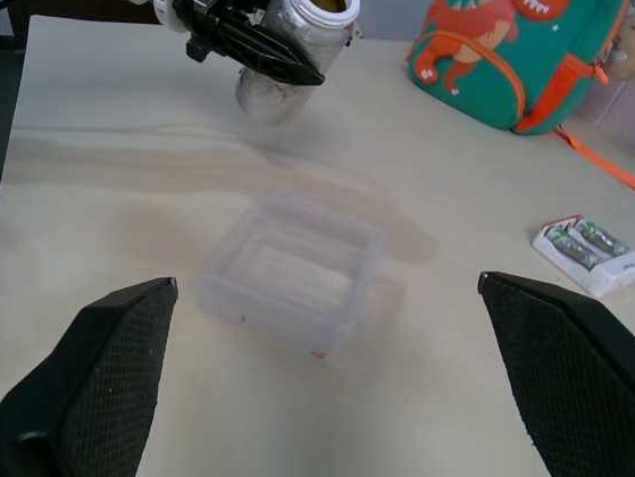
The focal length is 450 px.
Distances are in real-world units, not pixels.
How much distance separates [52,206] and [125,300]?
31.2 cm

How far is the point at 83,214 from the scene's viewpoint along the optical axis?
337 millimetres

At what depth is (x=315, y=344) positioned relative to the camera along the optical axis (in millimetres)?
287

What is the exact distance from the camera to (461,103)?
0.664 meters

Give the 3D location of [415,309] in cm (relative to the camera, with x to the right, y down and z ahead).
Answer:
(7.3, 5.3, 33.4)

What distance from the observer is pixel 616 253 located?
1.364 feet

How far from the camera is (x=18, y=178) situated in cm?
35.2

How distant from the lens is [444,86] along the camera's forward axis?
2.208 ft

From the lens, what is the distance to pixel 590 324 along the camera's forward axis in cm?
7.1

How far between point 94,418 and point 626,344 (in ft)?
0.253

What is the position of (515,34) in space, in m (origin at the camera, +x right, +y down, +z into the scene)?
(0.266, -0.274, 0.617)

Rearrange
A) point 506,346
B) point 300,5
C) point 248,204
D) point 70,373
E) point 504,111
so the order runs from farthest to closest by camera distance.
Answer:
1. point 504,111
2. point 248,204
3. point 300,5
4. point 506,346
5. point 70,373

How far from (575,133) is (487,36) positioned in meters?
0.206

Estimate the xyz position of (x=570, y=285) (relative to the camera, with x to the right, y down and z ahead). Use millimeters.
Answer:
(225, 42, 404)

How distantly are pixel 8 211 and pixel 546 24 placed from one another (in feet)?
2.133

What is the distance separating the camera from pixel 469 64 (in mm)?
646

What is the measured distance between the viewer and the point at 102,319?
70 millimetres

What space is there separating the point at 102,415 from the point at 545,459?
7.2cm

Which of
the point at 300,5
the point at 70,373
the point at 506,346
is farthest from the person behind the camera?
the point at 300,5

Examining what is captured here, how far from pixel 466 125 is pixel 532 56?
0.383 feet

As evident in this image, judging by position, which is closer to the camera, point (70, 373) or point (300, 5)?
point (70, 373)

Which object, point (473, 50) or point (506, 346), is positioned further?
point (473, 50)

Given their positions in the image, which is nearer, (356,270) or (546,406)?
(546,406)
